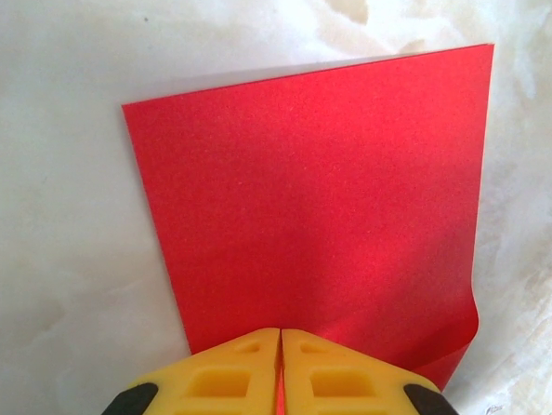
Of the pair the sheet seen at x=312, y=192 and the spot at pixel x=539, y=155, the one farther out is the spot at pixel x=539, y=155.
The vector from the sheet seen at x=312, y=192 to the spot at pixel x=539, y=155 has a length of 3.6 in.
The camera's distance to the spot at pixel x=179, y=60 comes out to 2.5 in.
